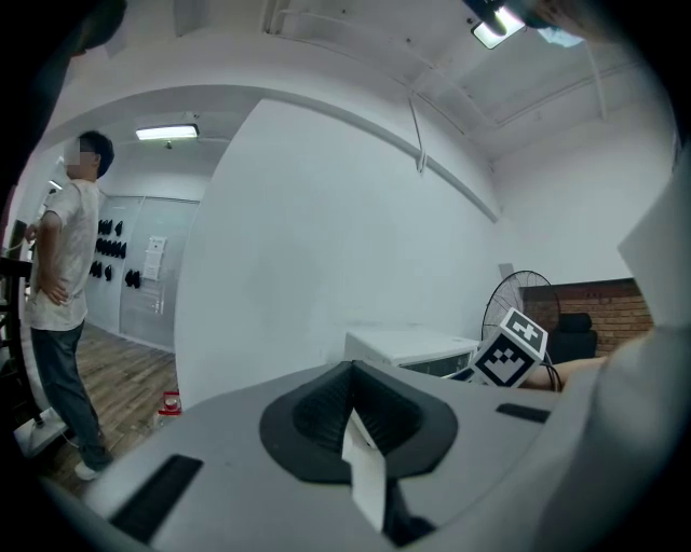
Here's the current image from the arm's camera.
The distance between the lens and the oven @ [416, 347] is 39.8 centimetres.
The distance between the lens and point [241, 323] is 48.6 centimetres.
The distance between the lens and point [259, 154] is 54.3 centimetres.
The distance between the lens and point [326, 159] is 65.7 centimetres.
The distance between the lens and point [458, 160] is 107.2 centimetres.
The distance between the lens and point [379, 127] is 75.1 centimetres.
